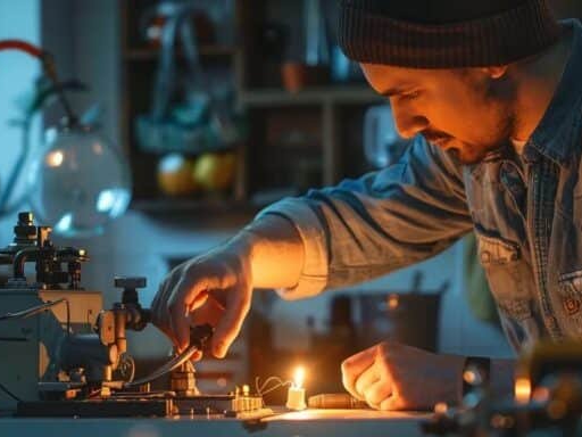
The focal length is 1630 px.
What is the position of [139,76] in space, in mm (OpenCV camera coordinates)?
(-535, -499, 5771)

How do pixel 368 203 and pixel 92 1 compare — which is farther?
pixel 92 1

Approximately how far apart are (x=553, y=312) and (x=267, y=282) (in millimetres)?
474

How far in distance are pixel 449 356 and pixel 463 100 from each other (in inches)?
13.8

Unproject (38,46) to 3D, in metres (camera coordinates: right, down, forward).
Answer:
(-0.85, -0.58, 5.52)

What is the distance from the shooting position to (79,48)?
5.90 metres

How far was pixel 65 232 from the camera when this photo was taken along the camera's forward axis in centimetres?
403

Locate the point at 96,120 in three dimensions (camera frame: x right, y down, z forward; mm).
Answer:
(-637, -321, 5351)

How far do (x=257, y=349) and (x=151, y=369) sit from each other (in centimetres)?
184

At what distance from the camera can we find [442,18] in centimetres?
213

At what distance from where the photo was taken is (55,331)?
2.09m

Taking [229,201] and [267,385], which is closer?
[267,385]

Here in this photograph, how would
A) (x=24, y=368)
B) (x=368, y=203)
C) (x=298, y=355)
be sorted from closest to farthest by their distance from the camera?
(x=24, y=368) → (x=368, y=203) → (x=298, y=355)

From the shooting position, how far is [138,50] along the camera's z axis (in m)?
5.69

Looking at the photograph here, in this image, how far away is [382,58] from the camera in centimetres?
217

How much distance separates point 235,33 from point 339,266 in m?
2.96

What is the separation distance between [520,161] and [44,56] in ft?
5.66

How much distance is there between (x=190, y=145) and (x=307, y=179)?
1.36 feet

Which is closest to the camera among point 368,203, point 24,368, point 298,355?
point 24,368

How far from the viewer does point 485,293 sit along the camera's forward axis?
15.9 ft

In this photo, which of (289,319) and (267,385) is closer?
(267,385)

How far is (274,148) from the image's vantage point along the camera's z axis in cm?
570

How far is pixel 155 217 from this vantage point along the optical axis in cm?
582
